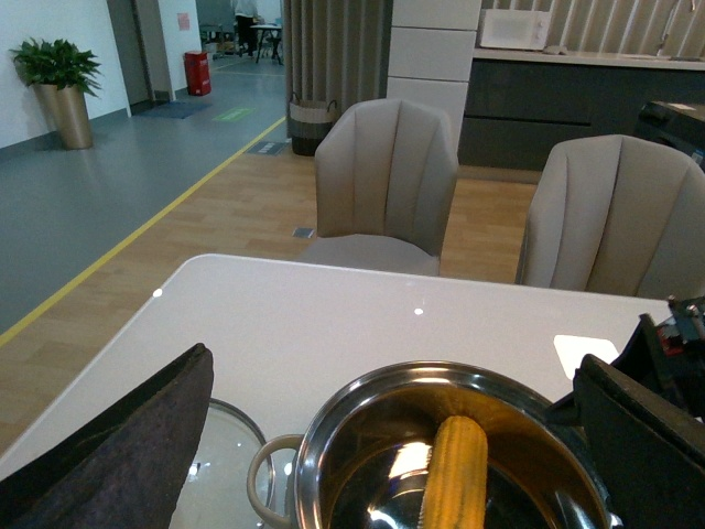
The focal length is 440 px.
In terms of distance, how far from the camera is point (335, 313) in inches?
28.04

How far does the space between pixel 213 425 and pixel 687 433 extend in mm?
510

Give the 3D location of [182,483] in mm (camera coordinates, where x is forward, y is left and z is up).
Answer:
(89, 34, -43)

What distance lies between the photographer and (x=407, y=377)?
1.283ft

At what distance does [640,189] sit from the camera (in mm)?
1096

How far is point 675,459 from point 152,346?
657mm

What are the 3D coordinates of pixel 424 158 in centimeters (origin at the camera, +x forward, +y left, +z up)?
(141.5, -23.5, 36.2)

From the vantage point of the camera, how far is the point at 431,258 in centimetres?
145.6

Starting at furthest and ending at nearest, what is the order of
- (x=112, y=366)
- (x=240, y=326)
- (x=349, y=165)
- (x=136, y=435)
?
(x=349, y=165)
(x=240, y=326)
(x=112, y=366)
(x=136, y=435)

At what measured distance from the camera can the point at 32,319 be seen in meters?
1.82

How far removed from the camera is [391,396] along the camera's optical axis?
0.38 meters

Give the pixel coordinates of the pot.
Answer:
(331,442)

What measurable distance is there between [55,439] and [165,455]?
20.68 inches

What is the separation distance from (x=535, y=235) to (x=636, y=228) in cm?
27.7

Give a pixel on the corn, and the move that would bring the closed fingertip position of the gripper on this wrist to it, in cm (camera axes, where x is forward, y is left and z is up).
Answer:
[453, 474], offset (23.9, -7.0, -13.7)

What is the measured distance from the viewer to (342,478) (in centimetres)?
37.2

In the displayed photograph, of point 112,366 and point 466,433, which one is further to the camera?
point 112,366

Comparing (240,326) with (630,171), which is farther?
(630,171)

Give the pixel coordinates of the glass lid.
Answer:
(226, 463)

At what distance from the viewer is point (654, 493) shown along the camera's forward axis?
7.7 centimetres
